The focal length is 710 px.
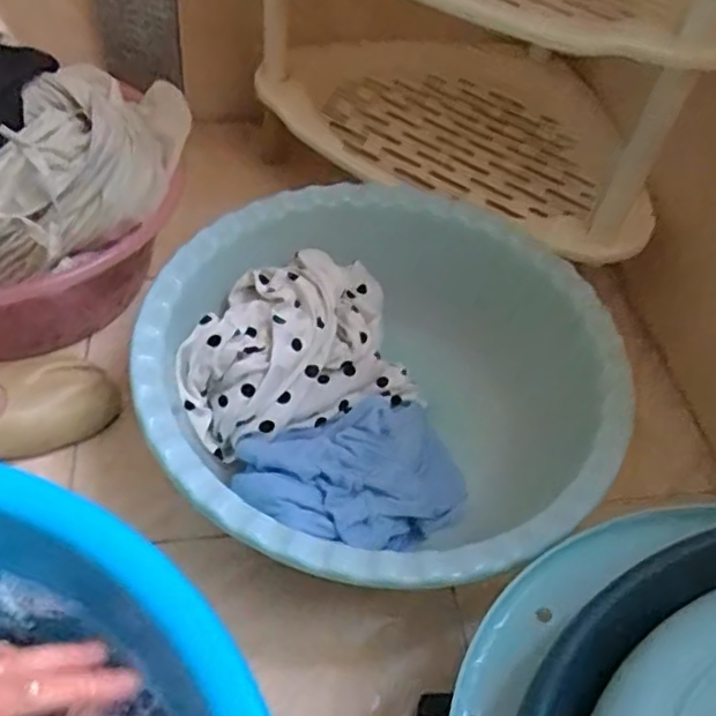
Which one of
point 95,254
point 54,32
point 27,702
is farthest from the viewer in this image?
point 54,32

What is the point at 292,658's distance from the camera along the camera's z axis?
0.519m

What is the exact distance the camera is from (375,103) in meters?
0.841

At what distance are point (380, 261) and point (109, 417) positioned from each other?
0.926 ft

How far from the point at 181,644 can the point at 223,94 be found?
711 millimetres

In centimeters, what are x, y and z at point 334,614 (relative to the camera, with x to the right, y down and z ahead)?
(-1.8, 19.7, 54.8)

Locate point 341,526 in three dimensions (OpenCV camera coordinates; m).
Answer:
(-0.012, 0.121, 0.513)

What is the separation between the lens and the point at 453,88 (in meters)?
0.902

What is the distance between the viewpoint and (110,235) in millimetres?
614

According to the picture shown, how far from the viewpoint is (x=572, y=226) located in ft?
2.309

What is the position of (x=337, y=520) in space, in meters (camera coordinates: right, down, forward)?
(-0.015, 0.117, 0.513)

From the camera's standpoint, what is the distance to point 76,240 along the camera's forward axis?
583 millimetres

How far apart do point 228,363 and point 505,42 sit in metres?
0.529

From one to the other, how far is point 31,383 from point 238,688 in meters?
0.360

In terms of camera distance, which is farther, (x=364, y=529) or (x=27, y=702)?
(x=364, y=529)

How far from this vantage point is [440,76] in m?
0.894

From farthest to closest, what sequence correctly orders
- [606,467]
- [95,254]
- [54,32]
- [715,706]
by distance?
[54,32] → [95,254] → [606,467] → [715,706]

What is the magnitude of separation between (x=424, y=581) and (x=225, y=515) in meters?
0.129

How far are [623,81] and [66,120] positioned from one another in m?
0.589

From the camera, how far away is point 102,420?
0.621m

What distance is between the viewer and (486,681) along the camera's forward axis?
1.299 feet

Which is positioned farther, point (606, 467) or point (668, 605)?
point (606, 467)
